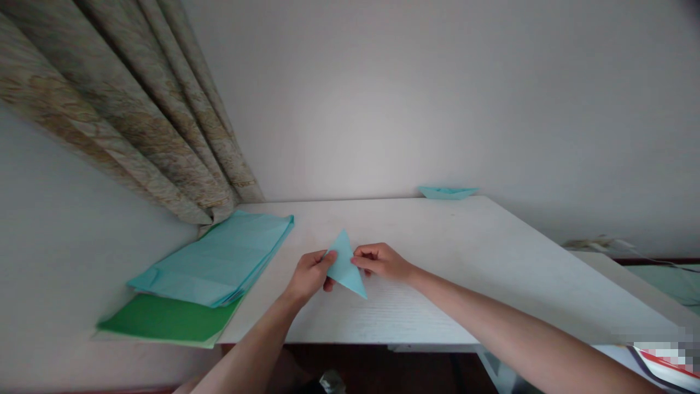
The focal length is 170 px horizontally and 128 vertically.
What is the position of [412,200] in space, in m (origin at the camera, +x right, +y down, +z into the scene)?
(0.242, 0.042, 0.610)

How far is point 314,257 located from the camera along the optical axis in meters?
0.302

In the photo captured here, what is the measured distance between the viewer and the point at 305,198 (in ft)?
2.064

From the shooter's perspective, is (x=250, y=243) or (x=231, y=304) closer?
(x=231, y=304)

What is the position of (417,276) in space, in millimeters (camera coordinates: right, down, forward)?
(116, 181, 272)

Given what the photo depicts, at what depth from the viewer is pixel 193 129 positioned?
326mm

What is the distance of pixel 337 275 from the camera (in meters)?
0.294

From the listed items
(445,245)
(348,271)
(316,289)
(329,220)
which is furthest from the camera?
(329,220)

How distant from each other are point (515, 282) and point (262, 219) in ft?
2.014

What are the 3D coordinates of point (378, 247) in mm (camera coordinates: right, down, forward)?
(63, 138, 314)

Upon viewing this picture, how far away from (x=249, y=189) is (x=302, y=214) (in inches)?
8.36

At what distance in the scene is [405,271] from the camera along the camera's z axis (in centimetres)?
27.8

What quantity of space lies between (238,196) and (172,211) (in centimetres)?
24.1

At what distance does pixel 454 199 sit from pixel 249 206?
2.420 ft

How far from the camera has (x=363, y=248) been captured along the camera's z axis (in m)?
0.319

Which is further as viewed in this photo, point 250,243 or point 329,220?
point 329,220

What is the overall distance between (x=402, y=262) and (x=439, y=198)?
421 millimetres

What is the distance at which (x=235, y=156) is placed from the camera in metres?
0.468

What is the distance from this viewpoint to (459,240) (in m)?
0.409

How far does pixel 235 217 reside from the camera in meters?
0.533

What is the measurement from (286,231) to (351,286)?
26.3 centimetres

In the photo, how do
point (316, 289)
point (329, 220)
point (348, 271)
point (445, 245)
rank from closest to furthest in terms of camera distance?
1. point (316, 289)
2. point (348, 271)
3. point (445, 245)
4. point (329, 220)
